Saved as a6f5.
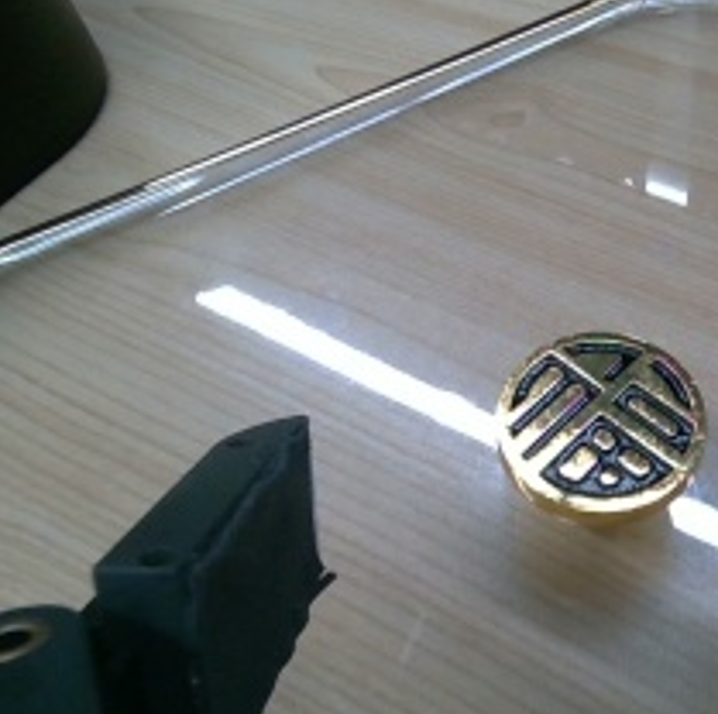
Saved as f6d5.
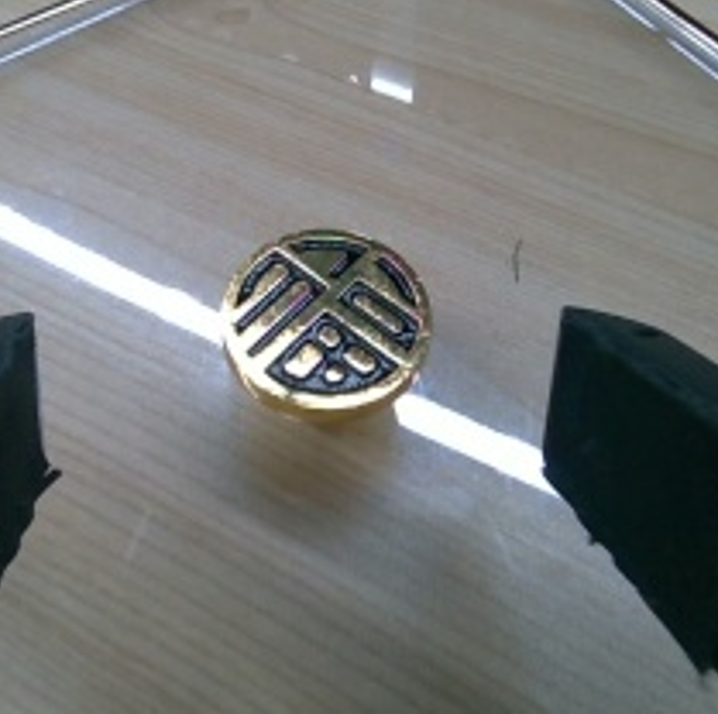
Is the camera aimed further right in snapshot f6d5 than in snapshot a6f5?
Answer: yes
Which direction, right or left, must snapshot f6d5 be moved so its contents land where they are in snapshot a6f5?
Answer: right
